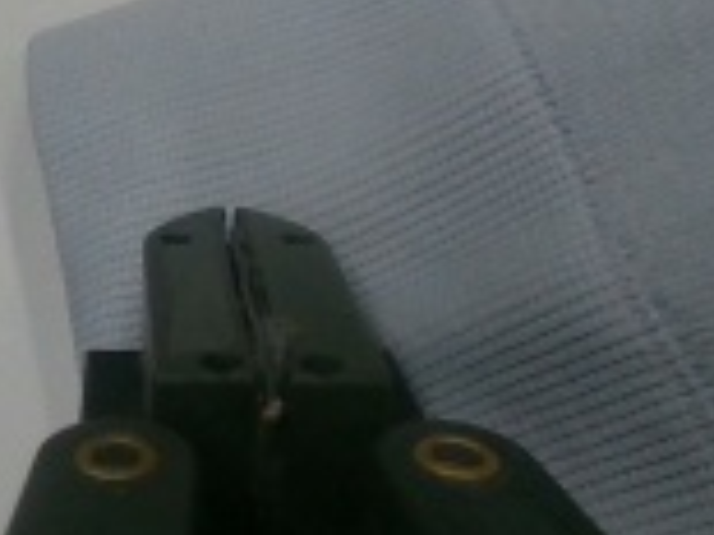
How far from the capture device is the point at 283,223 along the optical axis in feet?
0.328

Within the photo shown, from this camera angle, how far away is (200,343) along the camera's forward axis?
82mm

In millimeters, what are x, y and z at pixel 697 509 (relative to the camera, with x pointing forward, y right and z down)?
(95, 28, 21)

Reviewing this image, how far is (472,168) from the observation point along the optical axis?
0.104 m

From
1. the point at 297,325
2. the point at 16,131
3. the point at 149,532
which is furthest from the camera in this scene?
the point at 16,131

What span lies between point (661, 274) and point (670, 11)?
36 mm

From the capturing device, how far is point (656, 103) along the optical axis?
4.19 inches

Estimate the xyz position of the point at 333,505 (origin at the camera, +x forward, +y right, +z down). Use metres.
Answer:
(0.080, -0.002, 0.019)

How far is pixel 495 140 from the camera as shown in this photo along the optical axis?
0.342 ft

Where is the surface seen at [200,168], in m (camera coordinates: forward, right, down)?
(0.111, -0.018, -0.011)

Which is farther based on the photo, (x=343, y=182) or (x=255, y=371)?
(x=343, y=182)

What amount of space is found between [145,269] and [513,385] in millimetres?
36

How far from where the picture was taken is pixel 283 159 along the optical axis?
0.362ft

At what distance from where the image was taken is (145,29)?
4.93 inches

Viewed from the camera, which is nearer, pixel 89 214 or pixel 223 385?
pixel 223 385

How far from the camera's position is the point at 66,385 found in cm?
11.7

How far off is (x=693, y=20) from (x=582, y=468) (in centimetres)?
5.8

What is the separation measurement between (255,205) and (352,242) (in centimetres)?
1.2

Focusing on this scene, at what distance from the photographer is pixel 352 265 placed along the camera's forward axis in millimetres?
103

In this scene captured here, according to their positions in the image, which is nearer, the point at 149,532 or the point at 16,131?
the point at 149,532

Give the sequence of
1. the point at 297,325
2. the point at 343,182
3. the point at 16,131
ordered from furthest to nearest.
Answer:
the point at 16,131, the point at 343,182, the point at 297,325
